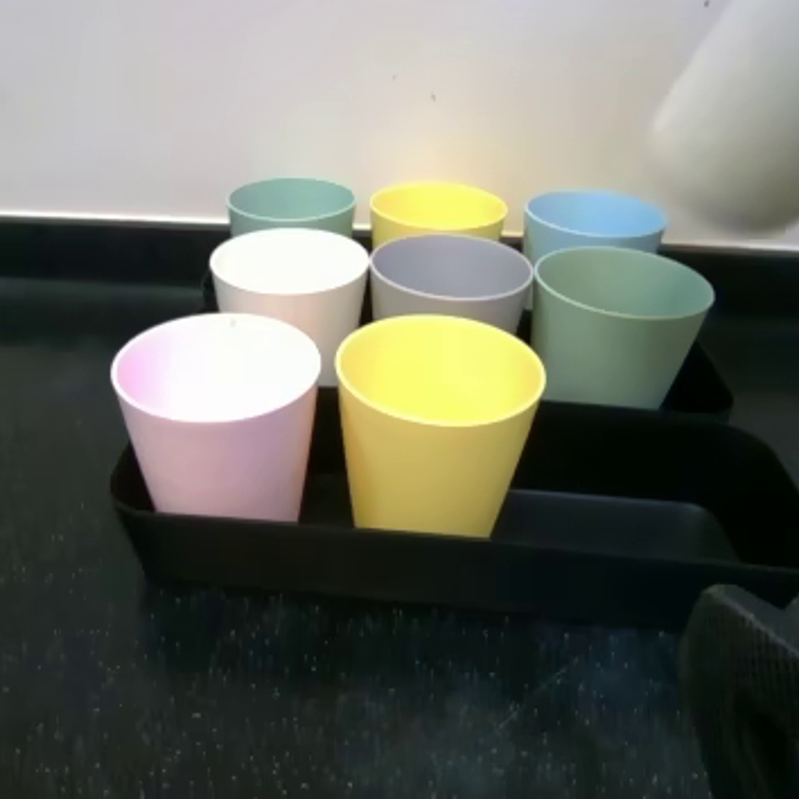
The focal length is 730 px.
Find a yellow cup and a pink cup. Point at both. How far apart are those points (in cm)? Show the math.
Yellow cup: at (443, 378), depth ~ 33.5 cm
Pink cup: at (213, 373), depth ~ 33.2 cm
Difference across the image ~ 10.5 cm
Depth difference = 33.5 - 33.2 = 0.3 cm
Total distance = sqrt(difference across the image**2 + depth difference**2) = sqrt(10.5**2 + 0.3**2) = 10.5 cm
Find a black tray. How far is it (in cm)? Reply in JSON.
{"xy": [655, 513], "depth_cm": 35.5}
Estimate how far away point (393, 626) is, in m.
0.299
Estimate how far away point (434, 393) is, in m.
0.338
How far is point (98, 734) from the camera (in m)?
0.258
